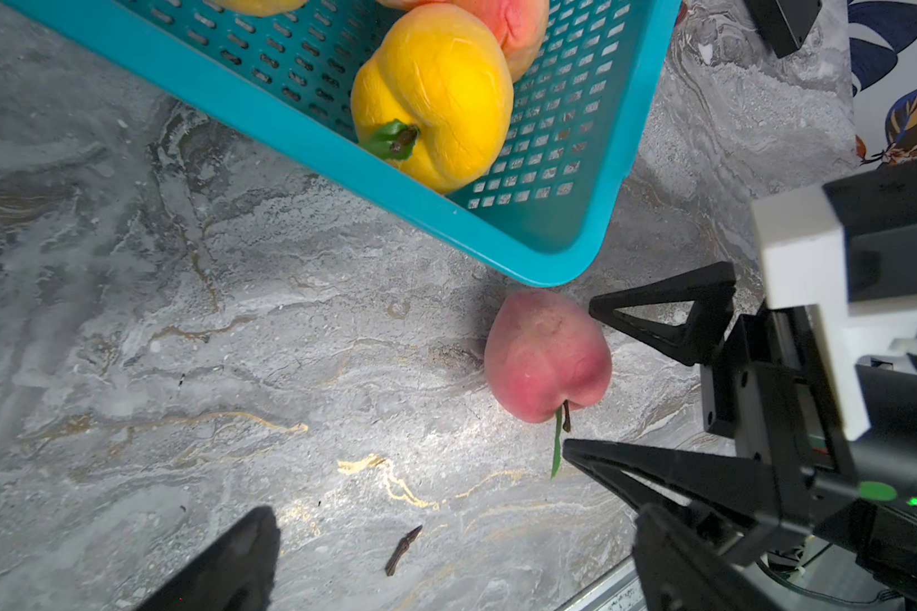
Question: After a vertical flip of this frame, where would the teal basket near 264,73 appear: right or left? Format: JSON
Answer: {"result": "left"}

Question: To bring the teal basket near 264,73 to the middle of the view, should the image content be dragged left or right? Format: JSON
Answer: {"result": "right"}

